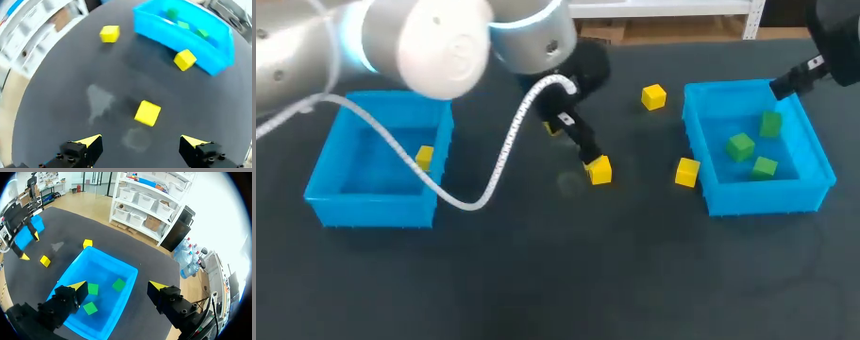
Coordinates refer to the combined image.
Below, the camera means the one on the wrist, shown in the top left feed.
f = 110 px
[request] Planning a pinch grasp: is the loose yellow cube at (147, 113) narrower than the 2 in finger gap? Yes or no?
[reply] yes
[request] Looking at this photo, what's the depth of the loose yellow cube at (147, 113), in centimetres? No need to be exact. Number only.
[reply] 16
